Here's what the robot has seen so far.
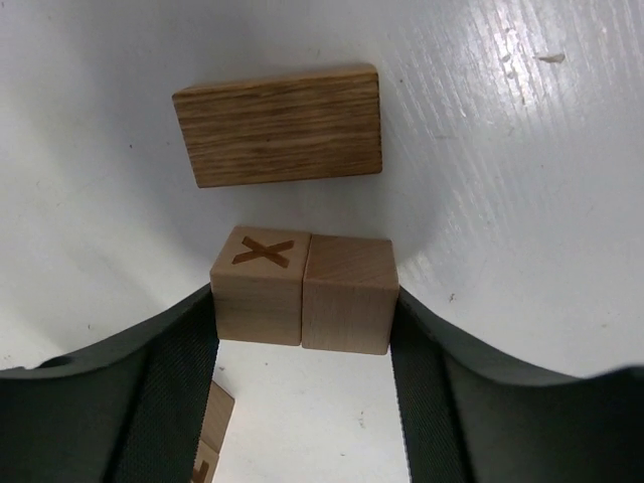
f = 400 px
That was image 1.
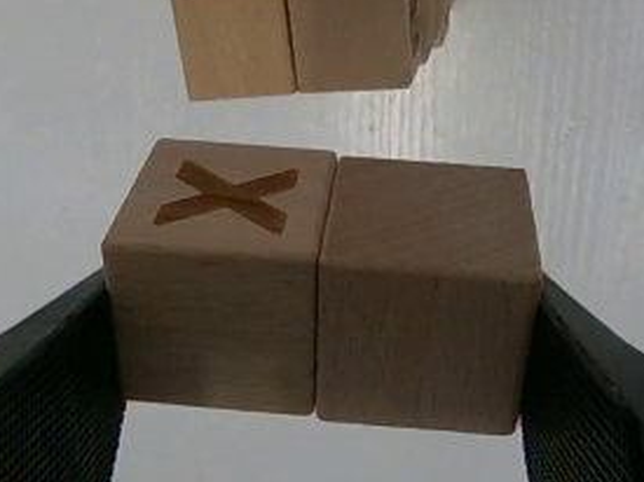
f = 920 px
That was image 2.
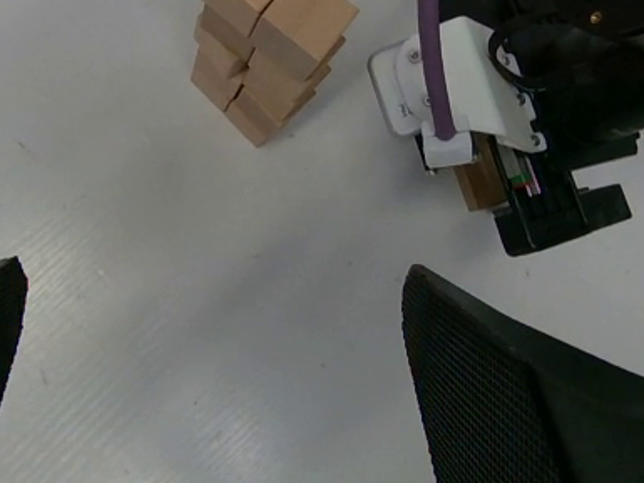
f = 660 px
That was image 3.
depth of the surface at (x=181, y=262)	387 mm
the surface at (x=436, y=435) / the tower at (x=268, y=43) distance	194 mm
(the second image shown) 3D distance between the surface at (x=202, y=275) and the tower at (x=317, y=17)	118 mm
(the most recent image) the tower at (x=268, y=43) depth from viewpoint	274 mm
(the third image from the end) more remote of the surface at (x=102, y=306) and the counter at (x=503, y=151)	the surface at (x=102, y=306)
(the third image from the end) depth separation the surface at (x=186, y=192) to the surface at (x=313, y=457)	80 mm
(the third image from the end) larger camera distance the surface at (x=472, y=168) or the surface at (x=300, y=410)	the surface at (x=300, y=410)
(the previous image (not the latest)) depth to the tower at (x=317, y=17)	227 mm
